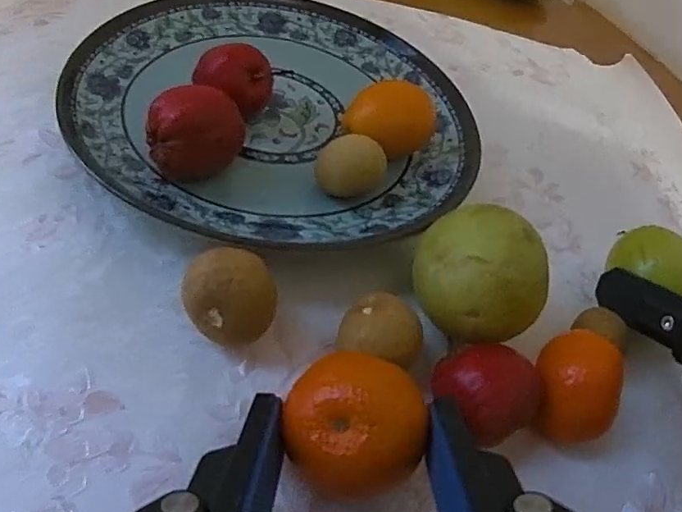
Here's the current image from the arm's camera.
1. Tell me which of the blue patterned plate and the small orange near 391,111 is more distant from the lens. Return JSON.
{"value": "blue patterned plate"}
2. Along the viewing direction, how far away is the brown fruit near 227,292? (in centimeters) No need to be exact. Return JSON.
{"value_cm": 13}
3. Width of the brown fruit near 227,292 greater than 4 cm? Return JSON.
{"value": false}
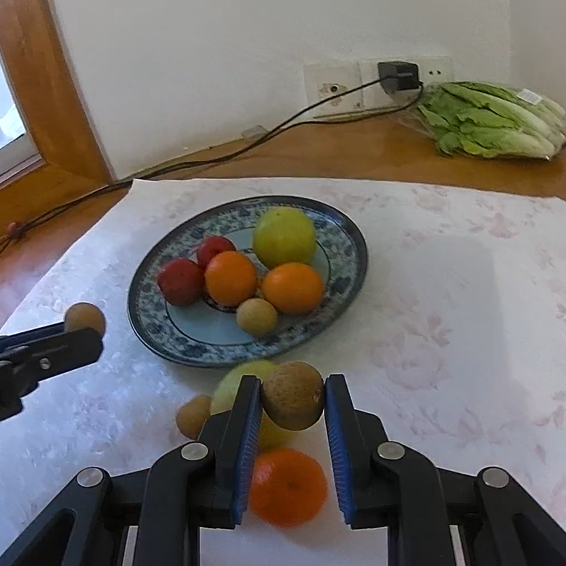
4. Tell me which of the pale floral cloth and the red fruit near 180,280 is more distant from the lens. Return JSON.
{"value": "red fruit"}
5. Along the viewing direction, how far away is the green fruit near 283,234? (in centimeters) No need to be exact. Return JSON.
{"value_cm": 22}
